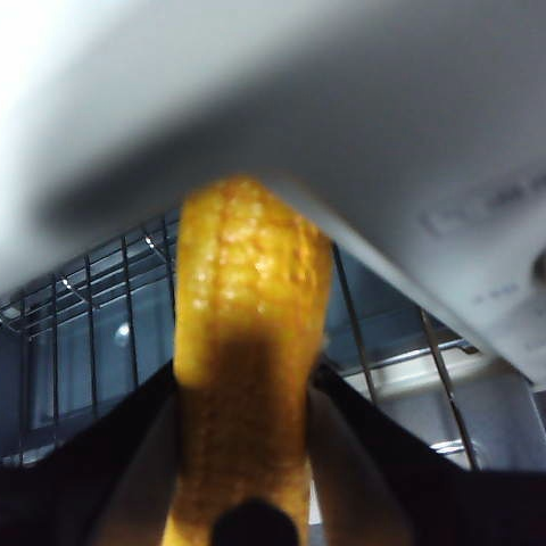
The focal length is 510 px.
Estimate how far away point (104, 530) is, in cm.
7.3
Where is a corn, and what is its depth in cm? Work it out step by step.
Location: (254, 264)
Edge pixels: (174, 359), (312, 366)
Span in the image = √((312 − 174)² + (366 − 359)²) = 138 px
True span ≈ 2.9 cm
Distance from the camera = focal length × true span / span in the image = 510 × 2.9 / 138 = 10.7 cm
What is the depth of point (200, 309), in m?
0.104
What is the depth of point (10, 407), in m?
0.308
